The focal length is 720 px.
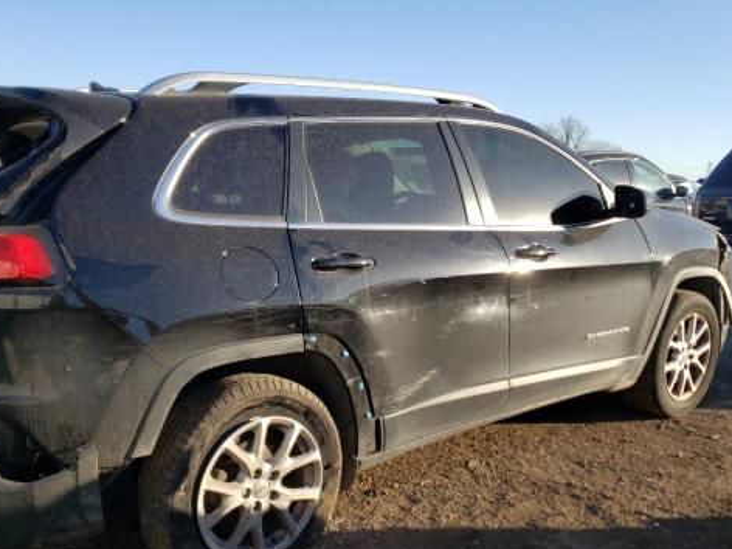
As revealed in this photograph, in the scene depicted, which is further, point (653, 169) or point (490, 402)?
point (653, 169)

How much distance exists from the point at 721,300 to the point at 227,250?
11.5 feet

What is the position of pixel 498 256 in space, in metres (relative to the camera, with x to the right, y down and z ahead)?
(0.60, -0.08, 3.33)

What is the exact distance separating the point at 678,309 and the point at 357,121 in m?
2.41

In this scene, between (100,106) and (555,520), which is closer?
(100,106)

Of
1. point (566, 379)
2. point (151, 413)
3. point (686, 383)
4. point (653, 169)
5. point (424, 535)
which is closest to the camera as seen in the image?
point (151, 413)

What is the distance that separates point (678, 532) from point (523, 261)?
53.0 inches

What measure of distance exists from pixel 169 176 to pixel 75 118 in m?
0.37

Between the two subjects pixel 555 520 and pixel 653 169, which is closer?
pixel 555 520

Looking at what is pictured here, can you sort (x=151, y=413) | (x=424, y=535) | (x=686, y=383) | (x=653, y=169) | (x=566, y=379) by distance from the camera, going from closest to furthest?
1. (x=151, y=413)
2. (x=424, y=535)
3. (x=566, y=379)
4. (x=686, y=383)
5. (x=653, y=169)

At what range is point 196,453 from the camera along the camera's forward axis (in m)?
2.47

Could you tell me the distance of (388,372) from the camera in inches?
116

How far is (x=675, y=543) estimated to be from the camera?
3026mm

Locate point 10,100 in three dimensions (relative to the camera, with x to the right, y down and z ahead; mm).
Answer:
(-1281, -628, 2556)

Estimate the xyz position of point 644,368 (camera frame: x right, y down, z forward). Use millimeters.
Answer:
(1635, 555, 4324)

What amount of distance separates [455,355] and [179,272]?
52.0 inches

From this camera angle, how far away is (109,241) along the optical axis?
234 cm

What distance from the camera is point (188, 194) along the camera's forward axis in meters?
2.55

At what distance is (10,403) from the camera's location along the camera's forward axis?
223cm

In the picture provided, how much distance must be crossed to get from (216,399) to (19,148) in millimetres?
1270

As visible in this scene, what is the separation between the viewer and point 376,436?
2959mm

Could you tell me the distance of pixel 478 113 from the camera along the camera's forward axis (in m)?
3.62

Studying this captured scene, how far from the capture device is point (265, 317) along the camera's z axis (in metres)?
2.58
